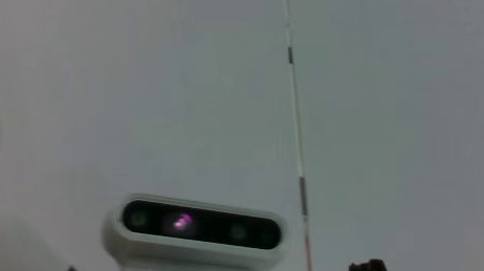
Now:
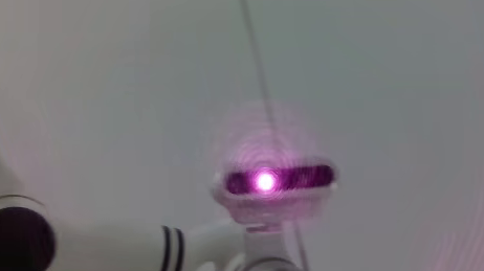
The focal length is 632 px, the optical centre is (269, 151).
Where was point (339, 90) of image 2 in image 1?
[381, 3]
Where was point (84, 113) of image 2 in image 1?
[64, 1]
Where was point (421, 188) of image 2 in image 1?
[464, 135]
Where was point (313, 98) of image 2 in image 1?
[346, 11]
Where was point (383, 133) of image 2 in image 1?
[428, 62]
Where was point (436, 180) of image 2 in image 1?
out of view
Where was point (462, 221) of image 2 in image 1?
out of view
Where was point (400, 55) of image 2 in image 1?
out of view
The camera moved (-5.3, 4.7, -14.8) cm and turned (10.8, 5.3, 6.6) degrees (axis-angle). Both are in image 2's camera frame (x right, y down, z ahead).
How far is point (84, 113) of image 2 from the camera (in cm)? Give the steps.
Same point in image 1: (64, 1)
Lens distortion: small
Corrected for the turn = (64, 1) rotated by (-10.8, -5.3, -6.6) degrees = (-7, 148)
Shift in x = -7 - 84 = -91 px
Pixels from centre = -7 - 269 = -276 px
Depth = (focal length × move right - pixels from centre × move ahead) / shift = (632 × (-5.3) - (-276) × (-14.8)) / (-91) = (-3349.6 - 4084.8) / (-91) = -7434.4 / (-91) = 81.7 cm
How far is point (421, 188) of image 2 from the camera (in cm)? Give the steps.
Same point in image 1: (464, 135)
Lens distortion: small
Corrected for the turn = (464, 135) rotated by (-10.8, -5.3, -6.6) degrees = (407, 235)
Shift in y = 235 - 188 = 47 px
Pixels from centre = 235 - 151 = 84 px
Depth = (focal length × move down - pixels from centre × move ahead) / shift = (632 × 4.7 - 84 × (-14.8)) / 47 = (2970.4 - (-1243.2)) / 47 = 4213.6 / 47 = 89.7 cm
